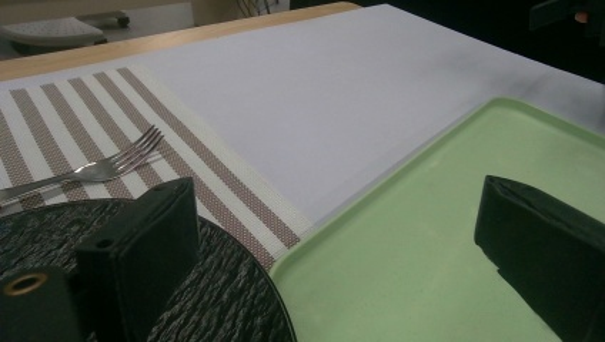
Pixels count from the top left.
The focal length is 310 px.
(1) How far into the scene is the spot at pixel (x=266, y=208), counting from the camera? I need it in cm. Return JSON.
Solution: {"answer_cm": 21.7}
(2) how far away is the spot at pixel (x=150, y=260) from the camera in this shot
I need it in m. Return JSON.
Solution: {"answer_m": 0.066}
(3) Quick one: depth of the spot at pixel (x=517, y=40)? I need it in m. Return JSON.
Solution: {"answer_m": 0.552}
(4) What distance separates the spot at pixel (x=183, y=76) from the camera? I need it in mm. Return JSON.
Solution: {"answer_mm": 341}
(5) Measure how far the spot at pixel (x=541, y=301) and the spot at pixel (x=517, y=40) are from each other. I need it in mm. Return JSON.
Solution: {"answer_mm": 643}
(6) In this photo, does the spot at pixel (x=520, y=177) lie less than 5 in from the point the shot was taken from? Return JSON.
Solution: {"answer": false}
